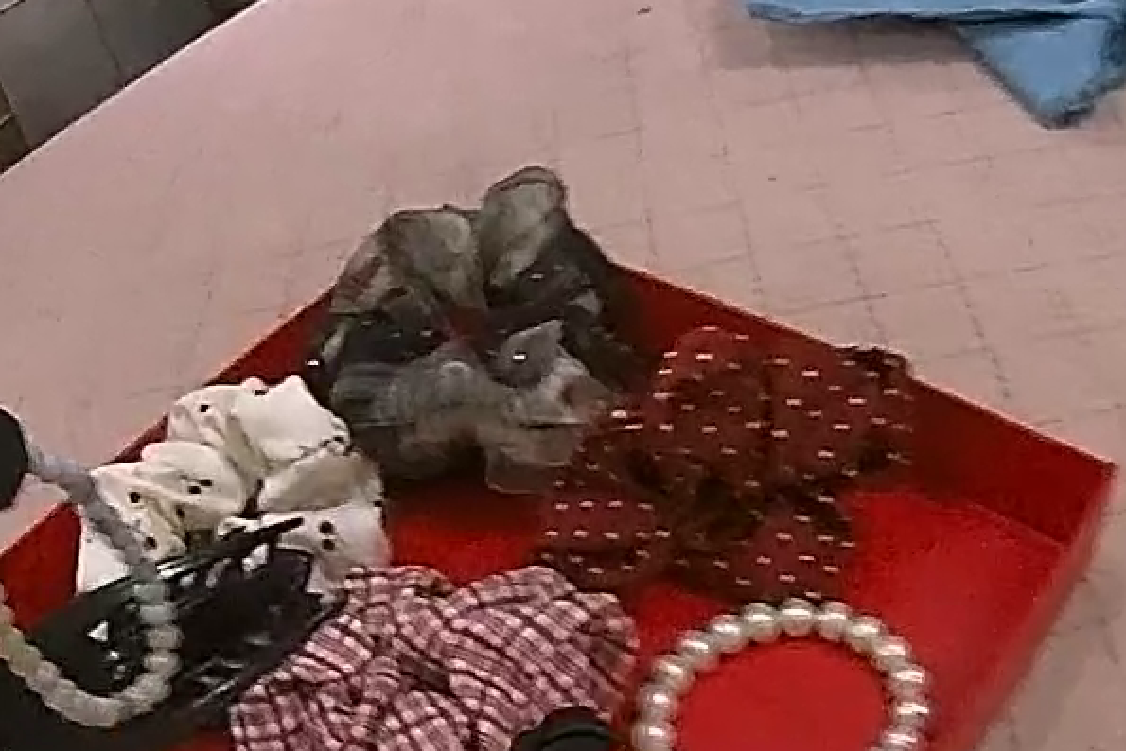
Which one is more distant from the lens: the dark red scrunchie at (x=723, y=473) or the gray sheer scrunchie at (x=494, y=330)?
the gray sheer scrunchie
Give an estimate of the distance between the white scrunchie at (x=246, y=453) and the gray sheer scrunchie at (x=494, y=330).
77 mm
